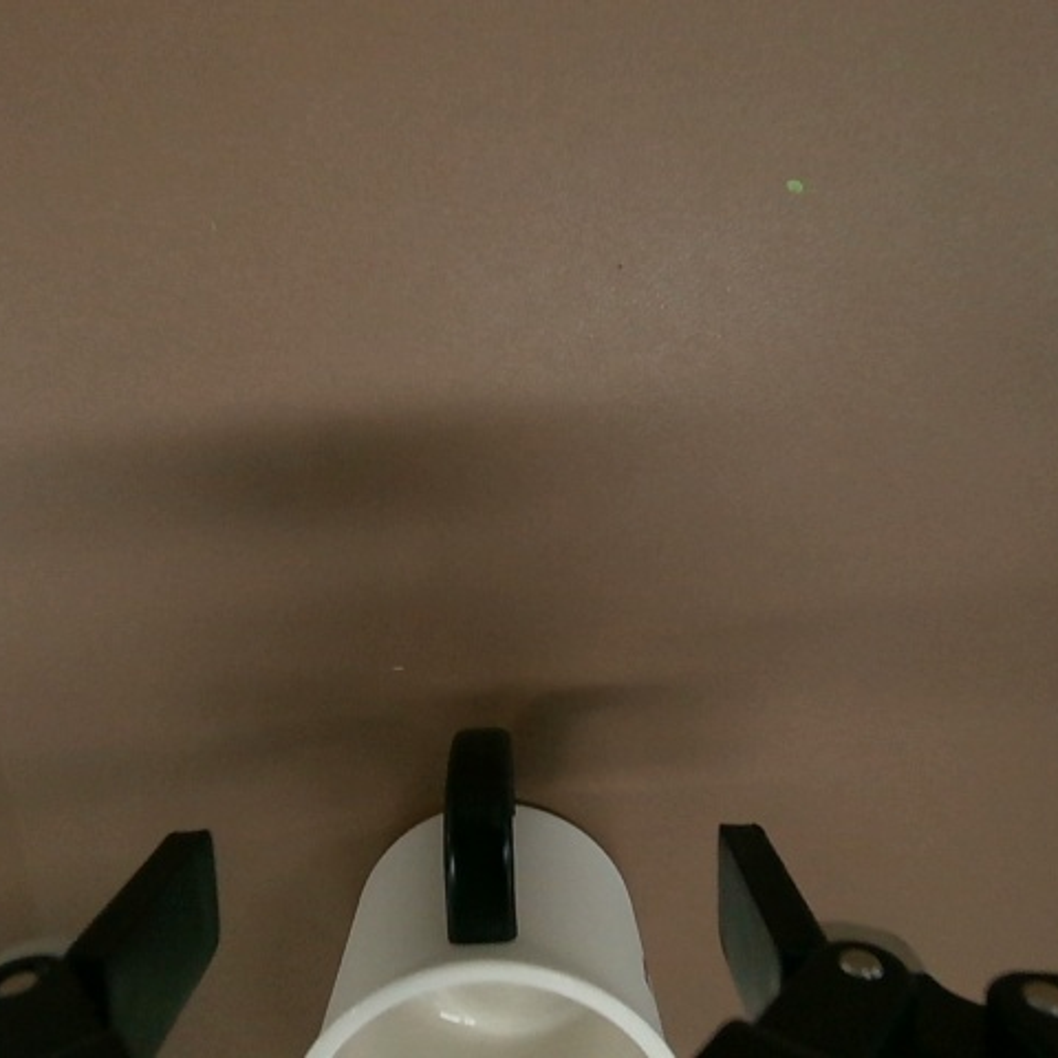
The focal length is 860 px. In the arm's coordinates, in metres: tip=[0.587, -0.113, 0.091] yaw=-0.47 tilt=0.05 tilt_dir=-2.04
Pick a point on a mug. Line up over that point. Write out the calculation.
Mug: at (574, 937)
Spot straight below the gripper: (479, 722)
Offset right in the image ≈ 0.023 m
Offset up in the image ≈ -0.048 m
Image right, in the arm's axes = (cos(yaw), sin(yaw)) = (cos(-0.47), sin(-0.47)) = (0.892, -0.453)
Image up, in the arm's axes = (-sin(yaw), cos(yaw)) = (0.453, 0.892)
Move = offset right · image right + offset up · image up = 0.023 · (0.892, -0.453) + (-0.048) · (0.453, 0.892) = (-0.001, -0.053) m
Target = tip + move = (0.587, -0.113) + (-0.001, -0.053) = (0.586, -0.166) m
Length of the move = √((-0.001)² + (-0.053)²) = 0.053 m
Lined up before the move (within 0.02 m)? 0.053 ≥ 0.02, so no
